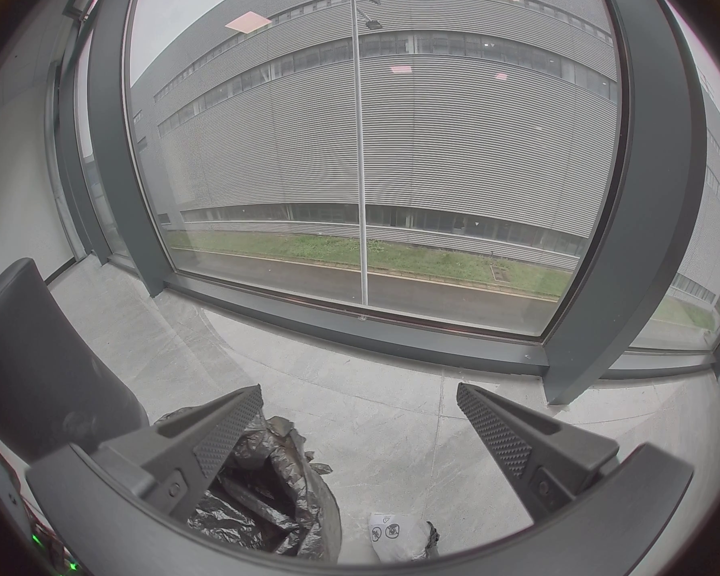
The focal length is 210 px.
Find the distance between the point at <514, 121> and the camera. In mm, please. 235 mm
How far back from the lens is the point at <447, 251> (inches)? 16.3 in
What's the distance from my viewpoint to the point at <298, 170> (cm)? 40.1 cm
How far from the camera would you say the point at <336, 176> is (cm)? 38.9 cm
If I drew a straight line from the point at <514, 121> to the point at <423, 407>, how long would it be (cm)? 55.4 cm
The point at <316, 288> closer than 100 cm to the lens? yes
